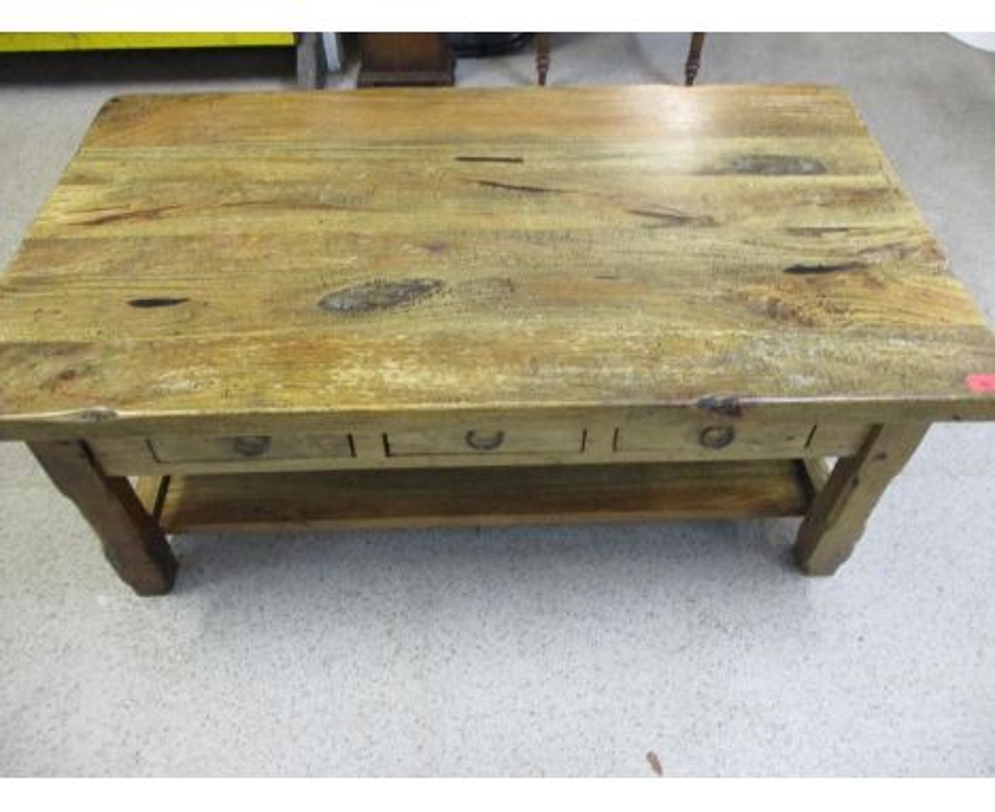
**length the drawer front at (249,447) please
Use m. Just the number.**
0.27

